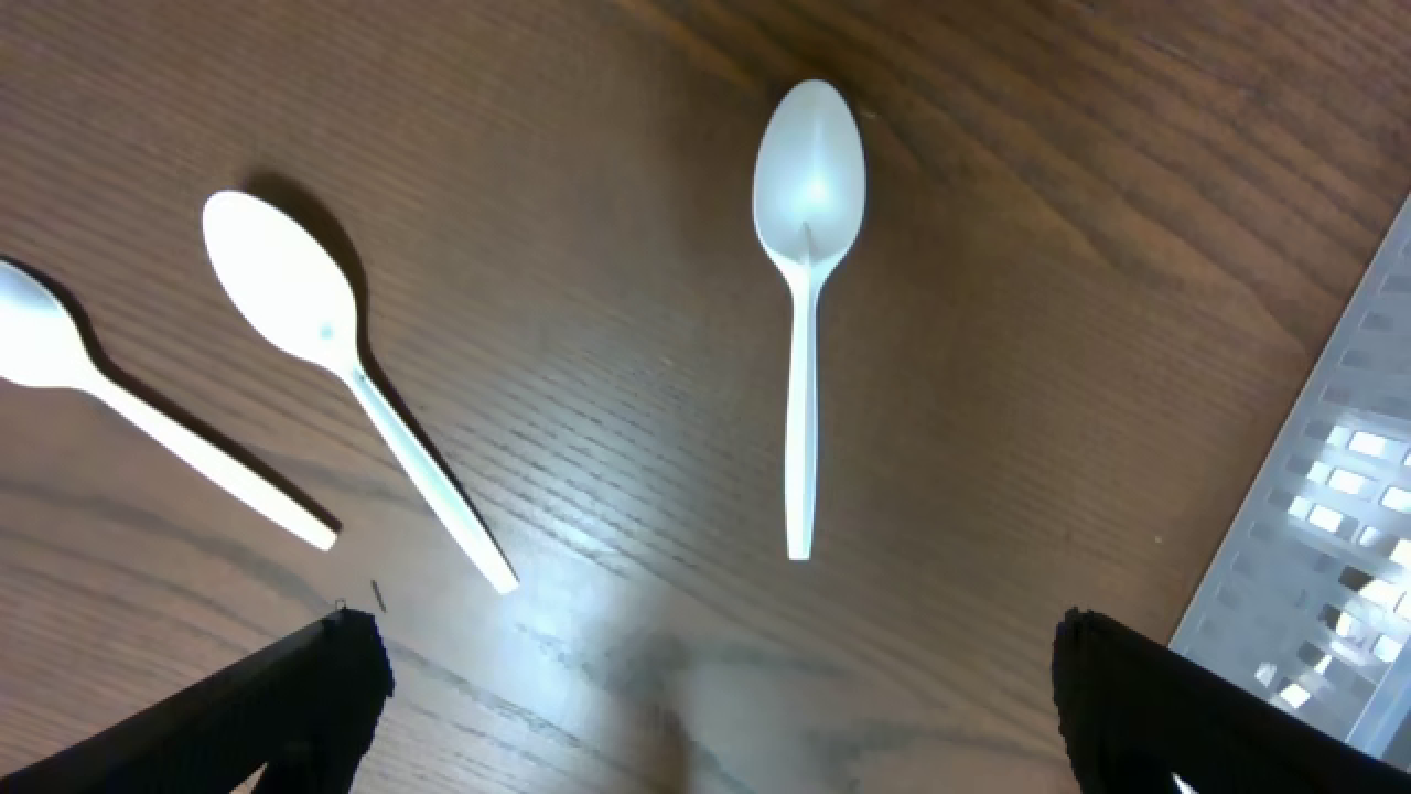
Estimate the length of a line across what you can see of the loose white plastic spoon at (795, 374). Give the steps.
Real size ≈ 16.1 cm
Edge pixels: (784, 536), (817, 81)
Size in pixels = sqrt((817 - 784)^2 + (536 - 81)^2) = 456 px
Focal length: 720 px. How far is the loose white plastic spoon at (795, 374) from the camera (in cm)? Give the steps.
Distance from the camera = focal length * real size / size in pixels = 720 * 16.1 / 456 = 25.4 cm
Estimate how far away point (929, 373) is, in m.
0.26
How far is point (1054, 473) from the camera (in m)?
0.27
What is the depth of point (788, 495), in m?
0.27
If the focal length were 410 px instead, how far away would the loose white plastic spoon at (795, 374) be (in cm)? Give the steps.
Distance from the camera = focal length * real size / size in pixels = 410 * 16.1 / 456 = 14.5 cm
